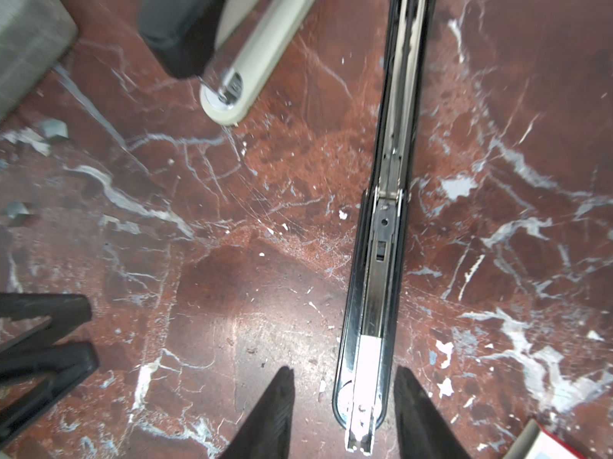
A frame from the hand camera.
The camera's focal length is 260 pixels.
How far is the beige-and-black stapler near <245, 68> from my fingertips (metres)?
0.192 m
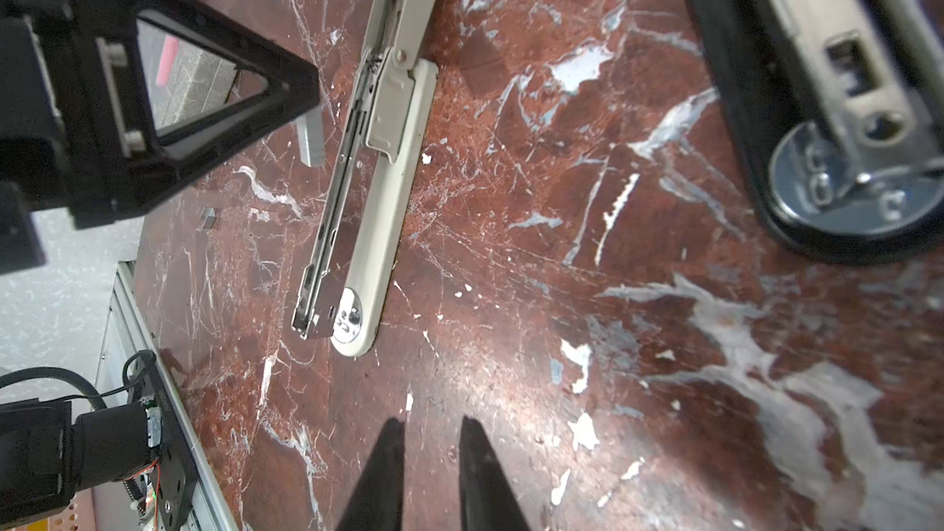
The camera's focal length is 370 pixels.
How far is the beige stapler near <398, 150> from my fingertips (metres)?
0.128 m
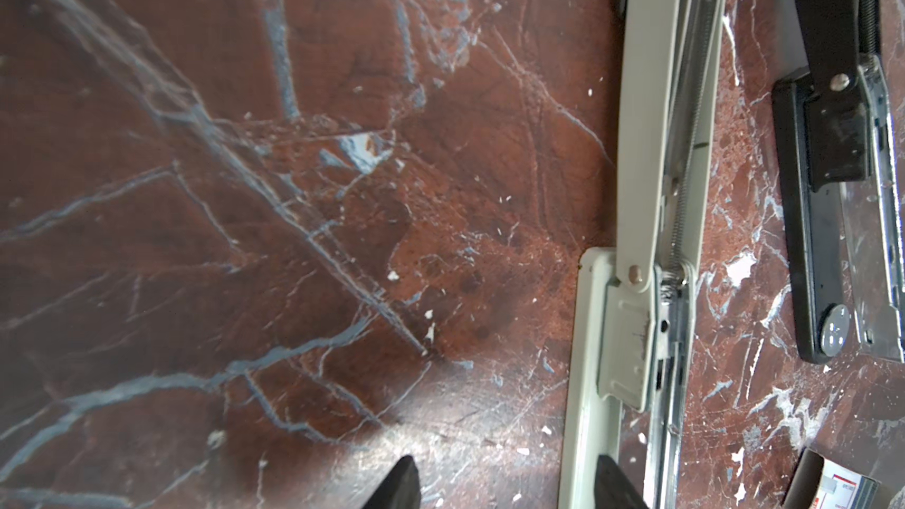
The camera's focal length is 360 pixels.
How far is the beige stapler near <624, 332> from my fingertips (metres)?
0.060 m
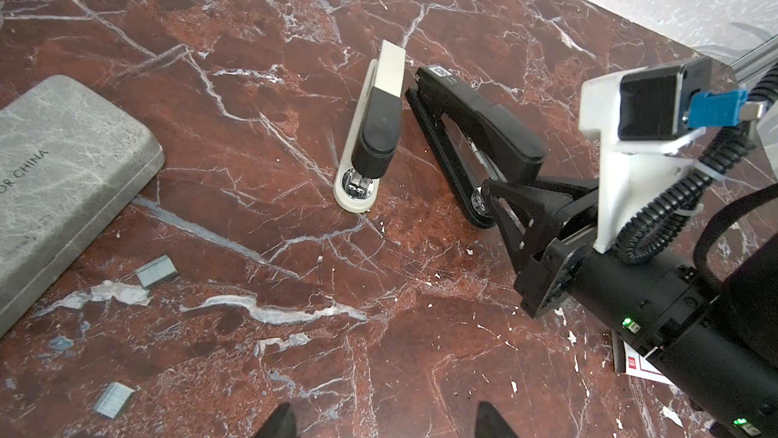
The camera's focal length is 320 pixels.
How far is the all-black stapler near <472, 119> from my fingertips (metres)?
0.229 m
